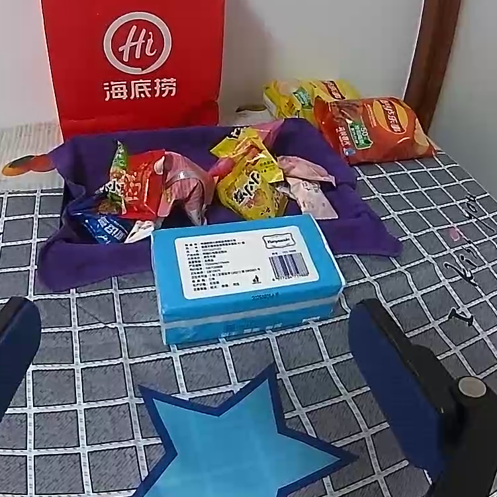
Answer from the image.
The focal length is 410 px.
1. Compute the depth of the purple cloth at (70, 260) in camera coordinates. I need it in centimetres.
around 36.7cm
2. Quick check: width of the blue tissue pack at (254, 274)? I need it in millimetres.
around 97mm
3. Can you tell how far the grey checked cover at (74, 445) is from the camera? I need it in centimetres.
around 24.8cm
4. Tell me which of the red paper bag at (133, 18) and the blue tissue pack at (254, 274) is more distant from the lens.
the red paper bag
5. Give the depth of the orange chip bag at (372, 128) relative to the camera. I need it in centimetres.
around 53.9cm
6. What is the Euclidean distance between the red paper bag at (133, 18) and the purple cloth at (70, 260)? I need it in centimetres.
around 28.7cm
